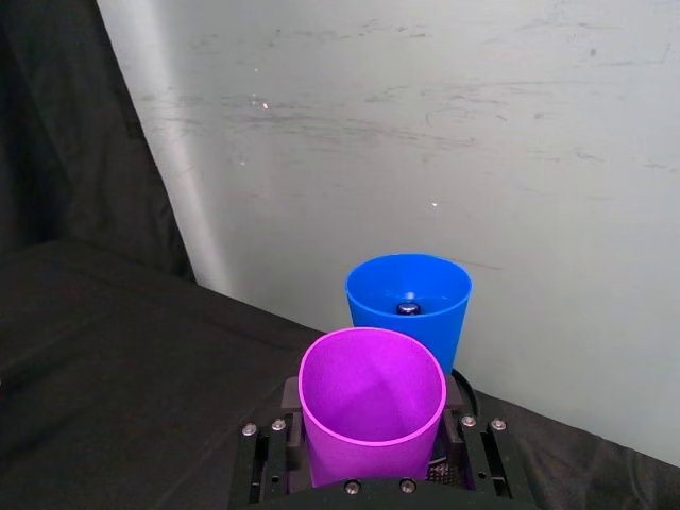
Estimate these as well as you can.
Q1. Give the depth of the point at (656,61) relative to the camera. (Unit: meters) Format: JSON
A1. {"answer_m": 0.439}

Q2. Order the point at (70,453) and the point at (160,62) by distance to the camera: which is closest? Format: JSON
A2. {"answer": "point at (70,453)"}

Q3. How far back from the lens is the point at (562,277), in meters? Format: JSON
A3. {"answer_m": 0.597}

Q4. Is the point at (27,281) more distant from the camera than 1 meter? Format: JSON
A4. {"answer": false}

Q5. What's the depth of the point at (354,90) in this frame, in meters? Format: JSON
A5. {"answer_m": 0.645}

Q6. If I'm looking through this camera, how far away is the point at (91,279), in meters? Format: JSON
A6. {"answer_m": 0.613}

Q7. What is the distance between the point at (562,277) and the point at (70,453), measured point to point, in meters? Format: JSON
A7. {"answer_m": 0.616}

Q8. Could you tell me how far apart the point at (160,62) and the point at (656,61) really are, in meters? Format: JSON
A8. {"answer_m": 0.837}

